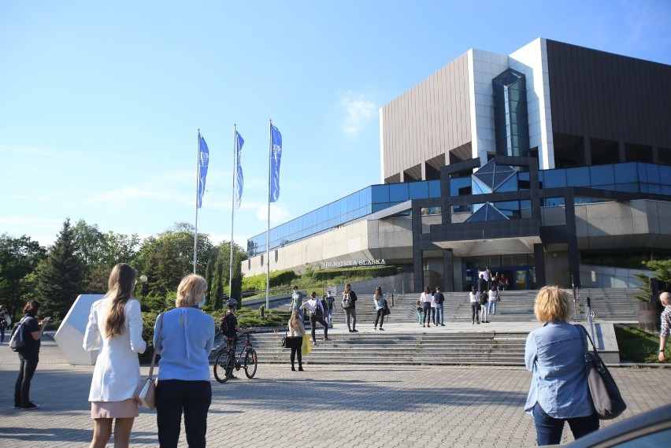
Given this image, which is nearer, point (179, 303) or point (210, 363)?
point (179, 303)

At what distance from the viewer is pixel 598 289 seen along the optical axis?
1238 inches

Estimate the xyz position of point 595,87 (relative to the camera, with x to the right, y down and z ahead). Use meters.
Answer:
(25.12, -13.23, 52.41)

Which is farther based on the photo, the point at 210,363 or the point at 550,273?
the point at 550,273

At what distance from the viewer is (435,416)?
7875 mm

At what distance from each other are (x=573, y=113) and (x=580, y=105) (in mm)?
1170

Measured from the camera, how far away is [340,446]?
6207mm

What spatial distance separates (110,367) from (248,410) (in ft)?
16.9

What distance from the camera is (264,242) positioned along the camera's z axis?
241 feet

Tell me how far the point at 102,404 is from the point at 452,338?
1497cm

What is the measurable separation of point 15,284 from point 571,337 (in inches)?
2603

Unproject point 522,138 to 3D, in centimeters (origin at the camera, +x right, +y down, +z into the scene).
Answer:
(1777, -816, 5159)

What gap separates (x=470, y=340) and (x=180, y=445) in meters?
12.2

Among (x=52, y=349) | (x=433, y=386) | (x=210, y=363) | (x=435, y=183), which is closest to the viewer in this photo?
(x=433, y=386)

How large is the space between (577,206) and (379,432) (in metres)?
40.5

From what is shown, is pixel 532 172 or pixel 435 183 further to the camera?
pixel 435 183

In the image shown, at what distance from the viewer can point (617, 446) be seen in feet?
6.32

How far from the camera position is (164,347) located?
3.99 meters

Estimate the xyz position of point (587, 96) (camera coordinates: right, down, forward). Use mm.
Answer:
(24113, -12226, 52031)

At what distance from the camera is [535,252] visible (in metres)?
39.9

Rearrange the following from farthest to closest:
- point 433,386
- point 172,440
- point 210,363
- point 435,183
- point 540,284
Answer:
point 435,183, point 540,284, point 210,363, point 433,386, point 172,440

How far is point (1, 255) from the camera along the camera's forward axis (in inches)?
2414

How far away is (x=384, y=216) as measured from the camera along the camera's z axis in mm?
46812
